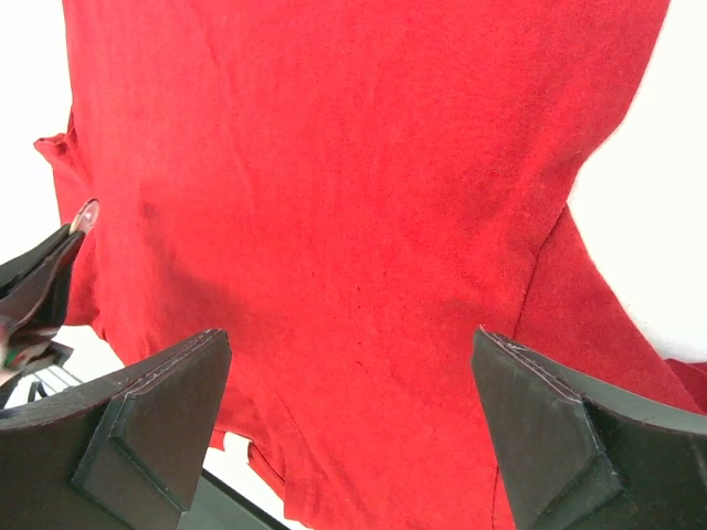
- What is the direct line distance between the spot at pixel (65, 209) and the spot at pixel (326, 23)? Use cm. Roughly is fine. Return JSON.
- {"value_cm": 39}
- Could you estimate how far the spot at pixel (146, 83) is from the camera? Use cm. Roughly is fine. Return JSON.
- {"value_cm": 37}
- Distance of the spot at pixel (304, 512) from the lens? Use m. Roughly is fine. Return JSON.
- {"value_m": 0.33}
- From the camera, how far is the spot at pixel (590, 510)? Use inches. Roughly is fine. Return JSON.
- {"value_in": 3}
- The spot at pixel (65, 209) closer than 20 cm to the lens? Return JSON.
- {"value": false}
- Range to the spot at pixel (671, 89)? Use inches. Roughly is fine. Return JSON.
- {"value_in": 7}
